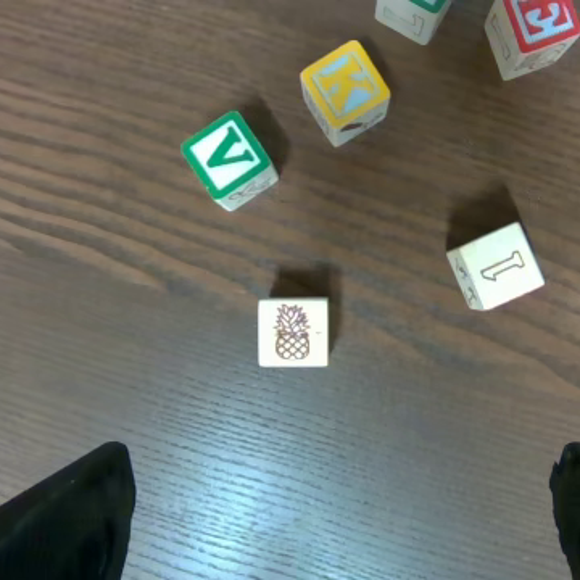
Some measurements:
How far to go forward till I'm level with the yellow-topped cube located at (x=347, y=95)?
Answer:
The yellow-topped cube located at (x=347, y=95) is 172 mm ahead.
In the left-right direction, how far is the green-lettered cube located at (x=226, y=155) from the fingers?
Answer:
49 mm left, more or less.
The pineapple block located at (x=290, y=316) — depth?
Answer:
About 228 mm from the camera.
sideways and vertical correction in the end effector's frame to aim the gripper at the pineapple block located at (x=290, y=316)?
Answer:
Aligning the claw with the pineapple block located at (x=290, y=316) in the gripper frame takes 20 mm left and 38 mm down.
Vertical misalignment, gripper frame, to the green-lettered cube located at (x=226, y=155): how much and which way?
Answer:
It's 25 mm up.
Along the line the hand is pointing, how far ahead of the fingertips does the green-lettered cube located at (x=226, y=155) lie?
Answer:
160 mm.
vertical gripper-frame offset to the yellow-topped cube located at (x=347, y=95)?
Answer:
Roughly 48 mm up.
